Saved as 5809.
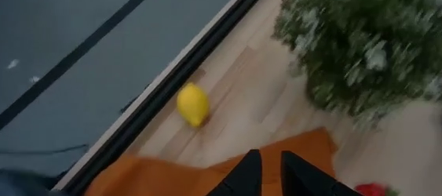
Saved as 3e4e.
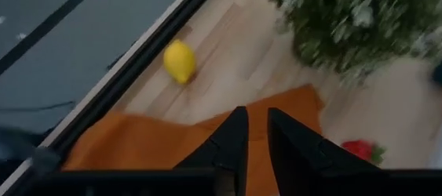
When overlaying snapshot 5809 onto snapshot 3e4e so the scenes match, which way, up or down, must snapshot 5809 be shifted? up
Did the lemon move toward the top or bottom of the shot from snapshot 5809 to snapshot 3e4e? top
